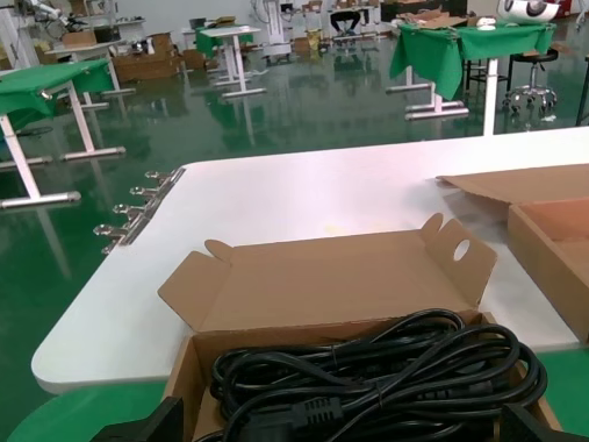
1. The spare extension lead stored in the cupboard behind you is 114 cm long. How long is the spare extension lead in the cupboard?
The spare extension lead is 114 cm long.
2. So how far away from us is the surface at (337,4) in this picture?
about 659.7 centimetres
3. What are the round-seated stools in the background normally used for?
Sitting on
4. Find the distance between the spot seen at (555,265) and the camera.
about 40.5 centimetres
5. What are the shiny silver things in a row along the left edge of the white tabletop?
Metal clips
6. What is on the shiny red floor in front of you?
The shiny floor is green, not red, and it has tables, stools and boxes on it.
